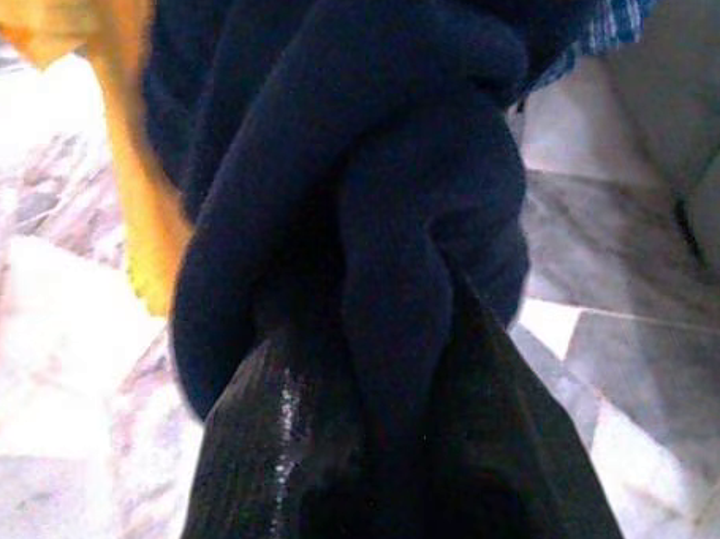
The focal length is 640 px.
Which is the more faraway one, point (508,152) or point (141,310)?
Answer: The more distant is point (141,310).
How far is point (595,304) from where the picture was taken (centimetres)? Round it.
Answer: Close to 103 centimetres.
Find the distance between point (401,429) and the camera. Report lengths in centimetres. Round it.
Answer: It's about 6 centimetres away.
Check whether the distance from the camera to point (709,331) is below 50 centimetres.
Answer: No
